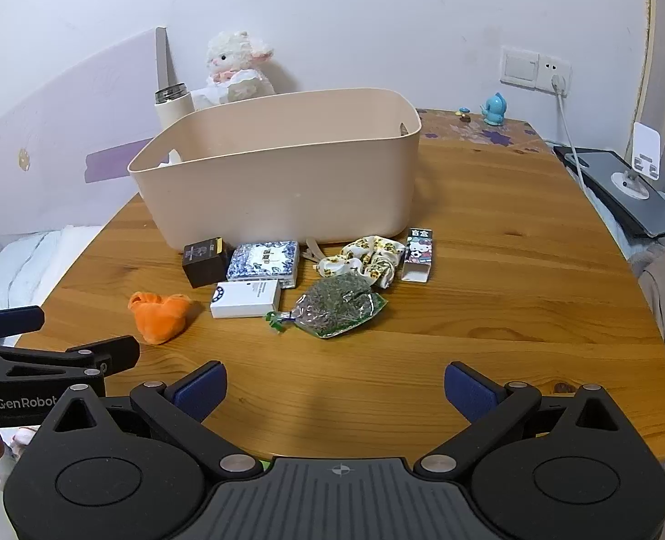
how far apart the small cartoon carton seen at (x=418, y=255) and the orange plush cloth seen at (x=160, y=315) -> 0.236 m.
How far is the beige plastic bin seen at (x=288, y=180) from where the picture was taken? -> 0.286 m.
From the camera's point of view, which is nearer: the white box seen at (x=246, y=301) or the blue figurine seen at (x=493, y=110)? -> The white box.
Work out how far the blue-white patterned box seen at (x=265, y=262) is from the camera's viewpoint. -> 0.309 m.
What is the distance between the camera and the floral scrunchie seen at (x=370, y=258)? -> 0.307 m.
